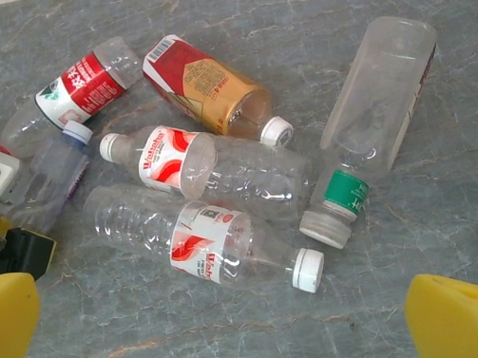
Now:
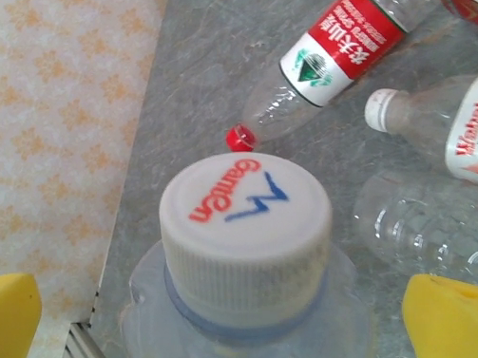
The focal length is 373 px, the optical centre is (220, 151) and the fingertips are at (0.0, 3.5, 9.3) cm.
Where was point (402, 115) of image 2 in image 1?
[122, 150]
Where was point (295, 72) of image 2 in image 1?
[45, 101]
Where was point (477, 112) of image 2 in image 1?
[154, 144]
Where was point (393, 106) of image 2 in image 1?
[117, 144]
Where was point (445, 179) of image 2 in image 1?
[141, 187]
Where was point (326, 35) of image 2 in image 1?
[70, 79]
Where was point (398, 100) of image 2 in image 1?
[120, 140]
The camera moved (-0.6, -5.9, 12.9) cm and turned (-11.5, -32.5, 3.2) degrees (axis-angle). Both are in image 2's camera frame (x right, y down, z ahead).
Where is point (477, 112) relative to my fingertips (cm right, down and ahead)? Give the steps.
Same point in image 1: (154, 144)
Lens distortion: small
Without the rotation = (154, 144) rotated by (11.5, 32.5, -3.2) degrees = (373, 60)
Parallax in x = 373 - 477 = -104 px
Pixels from centre = 373 - 220 = 153 px
Depth = (focal length * move right - pixels from centre * move ahead) / parallax = (373 * (-0.6) - 153 * 12.9) / (-104) = (-223.8 - 1973.7) / (-104) = -2197.5 / (-104) = 21.1 cm
Right of the camera: about 14.7 cm
Down from the camera: about -2.2 cm
From the fingertips = (right, down, depth) - fingertips = (14.7, -2.2, 21.1) - (0.0, 3.5, 9.3) = (14.7, -5.7, 11.8) cm
Would the fingertips close on that exact spot? no
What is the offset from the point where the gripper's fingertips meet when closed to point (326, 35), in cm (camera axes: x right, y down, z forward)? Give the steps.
Same point in image 1: (70, 79)
Lens distortion: too large to triangulate
Depth by eye: about 30.0 cm
Right of the camera = (x - centre x) * depth / focal length = (326 - 220) * 30.0 / 373 = 8.5 cm
Down from the camera = (y - centre y) * depth / focal length = (35 - 151) * 30.0 / 373 = -9.3 cm
From the fingertips = (right, down, depth) - fingertips = (8.5, -9.3, 30.0) - (0.0, 3.5, 9.3) = (8.5, -12.8, 20.7) cm
Would the fingertips close on that exact spot? no
